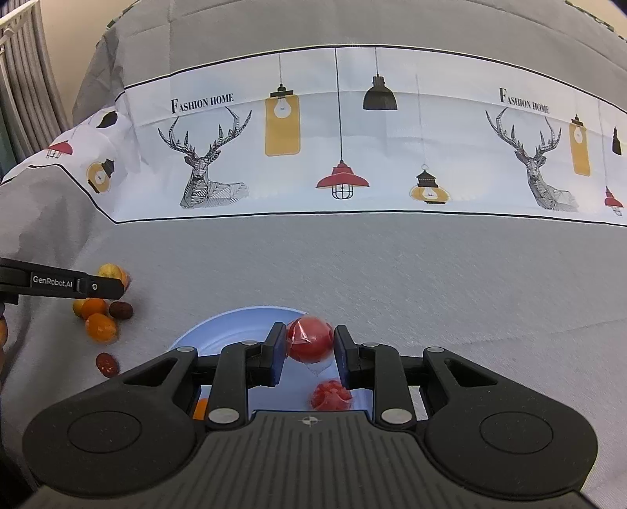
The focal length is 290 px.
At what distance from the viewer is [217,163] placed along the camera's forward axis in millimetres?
488

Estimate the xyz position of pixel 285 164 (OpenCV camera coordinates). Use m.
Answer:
(-0.040, -0.160, 0.469)

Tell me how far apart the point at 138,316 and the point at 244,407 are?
0.313m

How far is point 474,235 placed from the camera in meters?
0.355

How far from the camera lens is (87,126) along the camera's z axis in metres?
0.442

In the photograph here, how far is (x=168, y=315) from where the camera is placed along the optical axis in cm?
30.7

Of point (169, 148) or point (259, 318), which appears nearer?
point (259, 318)

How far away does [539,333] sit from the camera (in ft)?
0.784

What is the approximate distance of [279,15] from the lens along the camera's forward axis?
0.384 m

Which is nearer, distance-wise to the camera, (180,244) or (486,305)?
(486,305)

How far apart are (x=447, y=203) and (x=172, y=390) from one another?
434 millimetres

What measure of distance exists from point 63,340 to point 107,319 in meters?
0.099

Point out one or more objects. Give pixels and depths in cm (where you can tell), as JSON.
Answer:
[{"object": "white deer-print band", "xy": [353, 156]}, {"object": "red date", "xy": [106, 364], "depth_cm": 24.2}, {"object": "plastic-wrapped red fruit", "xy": [309, 338], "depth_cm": 13.8}, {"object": "blue plate", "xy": [234, 329], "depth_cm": 27.2}, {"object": "crinkled red fruit", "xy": [331, 395], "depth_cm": 20.9}]

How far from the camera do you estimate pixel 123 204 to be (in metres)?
0.476

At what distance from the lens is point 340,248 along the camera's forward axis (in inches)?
14.19

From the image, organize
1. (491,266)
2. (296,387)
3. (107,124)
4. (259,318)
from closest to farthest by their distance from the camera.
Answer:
(296,387)
(259,318)
(491,266)
(107,124)

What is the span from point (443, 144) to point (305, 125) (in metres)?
0.238

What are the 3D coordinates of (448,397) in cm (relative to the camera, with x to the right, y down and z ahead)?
(3.4, 3.4, 6.1)
